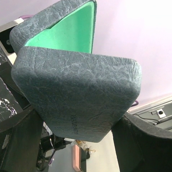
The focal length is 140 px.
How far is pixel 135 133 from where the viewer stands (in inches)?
3.34

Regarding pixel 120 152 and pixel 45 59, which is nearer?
pixel 45 59

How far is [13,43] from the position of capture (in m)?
0.08

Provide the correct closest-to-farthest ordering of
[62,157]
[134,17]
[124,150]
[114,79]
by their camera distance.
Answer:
[114,79] → [124,150] → [134,17] → [62,157]

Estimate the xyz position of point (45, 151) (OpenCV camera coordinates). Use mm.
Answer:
(-176, 288, 602)

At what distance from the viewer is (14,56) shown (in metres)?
0.24

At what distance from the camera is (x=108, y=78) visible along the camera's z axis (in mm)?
62

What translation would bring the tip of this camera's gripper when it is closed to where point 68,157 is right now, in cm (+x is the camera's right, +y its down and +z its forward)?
(-9.7, 42.7, 71.8)

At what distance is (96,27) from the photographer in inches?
26.84

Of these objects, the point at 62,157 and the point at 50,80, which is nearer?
the point at 50,80

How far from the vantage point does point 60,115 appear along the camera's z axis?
0.347 ft

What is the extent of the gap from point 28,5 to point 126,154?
72.5 centimetres

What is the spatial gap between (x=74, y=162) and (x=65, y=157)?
0.10 metres

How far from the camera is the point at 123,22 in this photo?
683mm

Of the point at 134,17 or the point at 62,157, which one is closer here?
the point at 134,17

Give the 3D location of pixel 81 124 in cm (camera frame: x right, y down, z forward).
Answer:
(-0.4, 3.2, 11.9)

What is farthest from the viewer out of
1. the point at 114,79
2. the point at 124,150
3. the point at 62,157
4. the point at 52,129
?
the point at 62,157

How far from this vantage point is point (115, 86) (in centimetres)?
6.3

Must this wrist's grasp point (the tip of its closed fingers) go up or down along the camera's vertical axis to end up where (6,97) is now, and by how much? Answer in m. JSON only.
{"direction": "down", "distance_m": 0.026}

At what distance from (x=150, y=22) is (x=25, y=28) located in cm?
75.7

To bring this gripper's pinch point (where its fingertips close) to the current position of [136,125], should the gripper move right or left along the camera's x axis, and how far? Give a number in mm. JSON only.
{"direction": "right", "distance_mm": 40}

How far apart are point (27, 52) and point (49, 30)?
36mm

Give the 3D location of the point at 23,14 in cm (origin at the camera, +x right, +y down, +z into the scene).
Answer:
(-29.0, -33.4, 63.3)

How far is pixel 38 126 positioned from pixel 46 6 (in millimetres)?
662

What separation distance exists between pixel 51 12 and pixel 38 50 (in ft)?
0.12

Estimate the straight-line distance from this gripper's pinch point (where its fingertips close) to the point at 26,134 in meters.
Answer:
0.06

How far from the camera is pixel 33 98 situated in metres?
0.08
